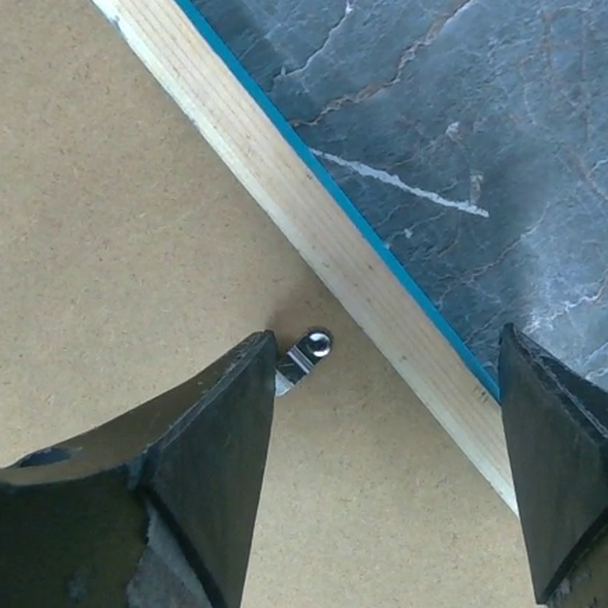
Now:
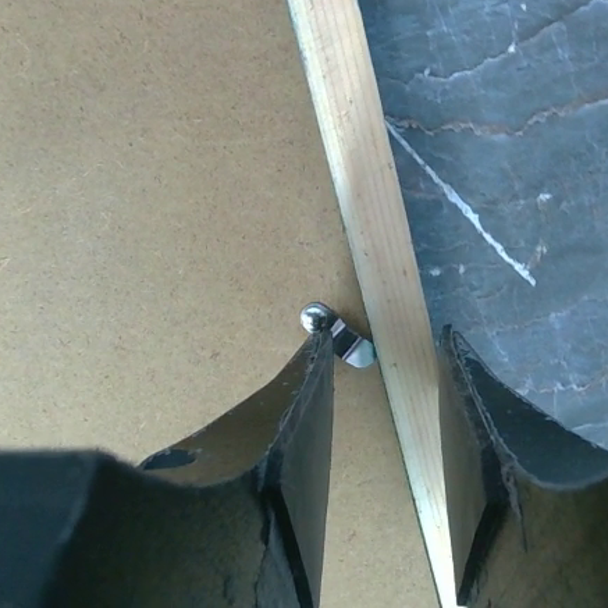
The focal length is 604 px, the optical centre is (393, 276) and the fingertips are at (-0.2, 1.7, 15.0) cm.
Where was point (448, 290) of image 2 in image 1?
[406, 258]
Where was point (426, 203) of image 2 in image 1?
[342, 188]
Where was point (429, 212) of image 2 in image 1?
[349, 194]
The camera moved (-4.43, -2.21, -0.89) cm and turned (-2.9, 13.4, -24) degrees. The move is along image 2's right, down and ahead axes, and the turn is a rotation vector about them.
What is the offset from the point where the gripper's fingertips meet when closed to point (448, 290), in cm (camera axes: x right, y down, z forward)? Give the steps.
Same point in image 1: (406, 258)
Lens distortion: small
With the camera's turn undone = (406, 258) rotated by (2.9, -13.4, 24) degrees = (280, 205)
Shift in x = 280 - 448 = -168 px
Pixels from centre = 280 - 393 = -113 px
Depth = (focal length * move right - pixels from centre * move ahead) / shift = (604 * (-4.43) - (-113) * (-0.89)) / (-168) = (-2675.72 - 100.57) / (-168) = -2776.29 / (-168) = 16.5 cm
Right of the camera = (x - centre x) * depth / focal length = (448 - 393) * 16.5 / 604 = 1.5 cm
Down from the camera = (y - centre y) * depth / focal length = (290 - 276) * 16.5 / 604 = 0.4 cm
From the fingertips = (right, down, depth) - fingertips = (1.5, 0.4, 16.5) - (-0.2, 1.7, 15.0) = (1.7, -1.3, 1.5) cm
Would closing now pinch that exact spot? no
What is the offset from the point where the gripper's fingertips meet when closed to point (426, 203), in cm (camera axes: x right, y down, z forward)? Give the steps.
Same point in image 1: (342, 188)
Lens distortion: small
With the camera's turn undone = (342, 188) rotated by (2.9, -13.4, 24) degrees = (247, 109)
Shift in x = 247 - 426 = -179 px
Pixels from centre = 247 - 393 = -146 px
Depth = (focal length * move right - pixels from centre * move ahead) / shift = (604 * (-4.43) - (-146) * (-0.89)) / (-179) = (-2675.72 - 129.94) / (-179) = -2805.66 / (-179) = 15.7 cm
Right of the camera = (x - centre x) * depth / focal length = (426 - 393) * 15.7 / 604 = 0.9 cm
Down from the camera = (y - centre y) * depth / focal length = (203 - 276) * 15.7 / 604 = -1.9 cm
From the fingertips = (right, down, depth) - fingertips = (0.9, -1.9, 15.7) - (-0.2, 1.7, 15.0) = (1.1, -3.6, 0.7) cm
Would closing now pinch that exact spot? no
